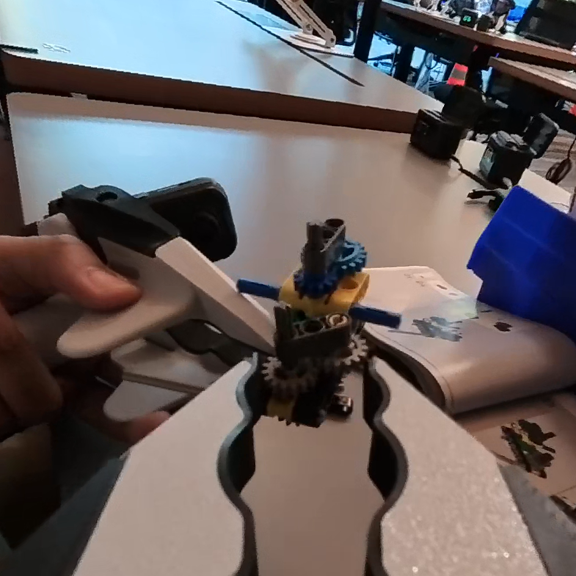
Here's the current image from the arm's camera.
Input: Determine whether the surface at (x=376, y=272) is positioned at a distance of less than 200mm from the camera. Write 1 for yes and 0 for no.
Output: 0
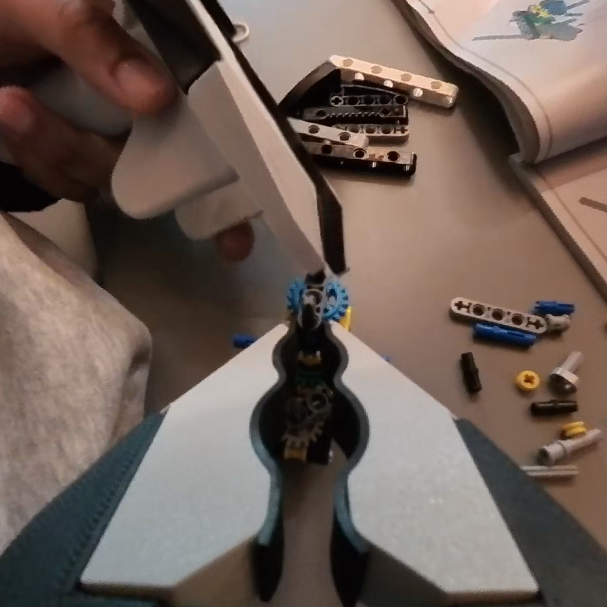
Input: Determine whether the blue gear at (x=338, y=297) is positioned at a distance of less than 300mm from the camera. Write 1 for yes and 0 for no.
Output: 1
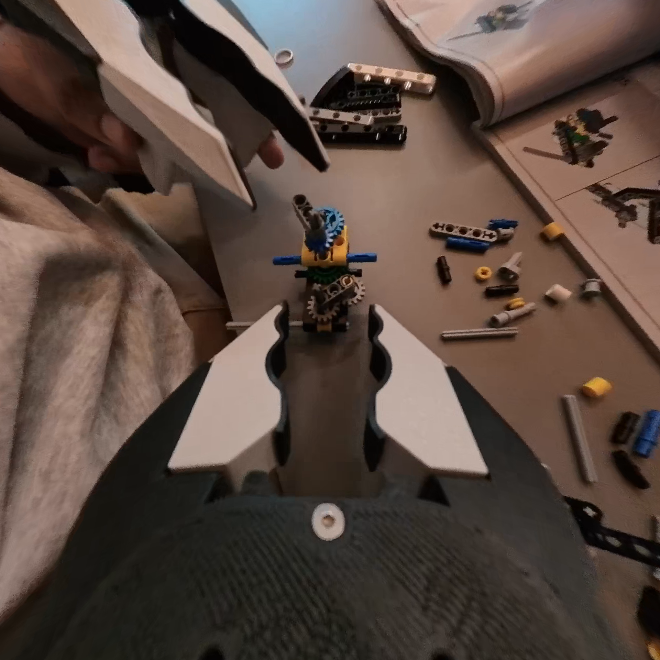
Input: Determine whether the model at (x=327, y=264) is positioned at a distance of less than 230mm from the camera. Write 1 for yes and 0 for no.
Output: 1
